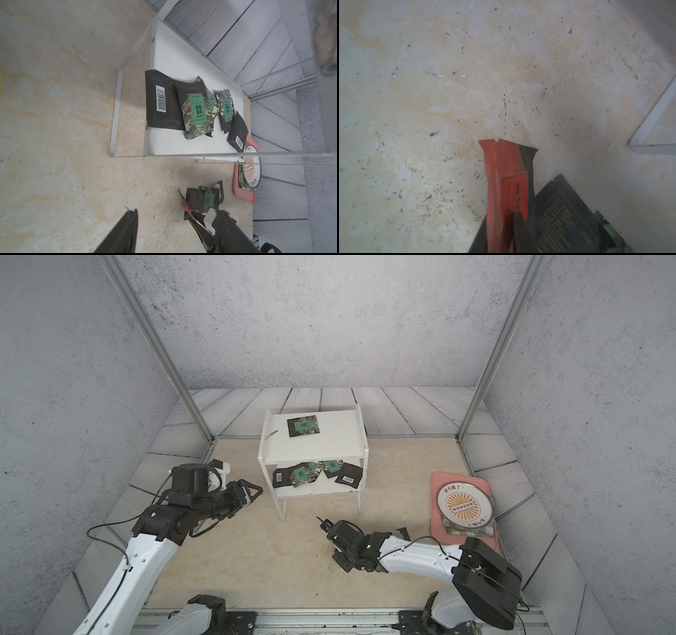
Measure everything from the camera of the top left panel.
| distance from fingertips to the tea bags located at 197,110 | 17.5 cm |
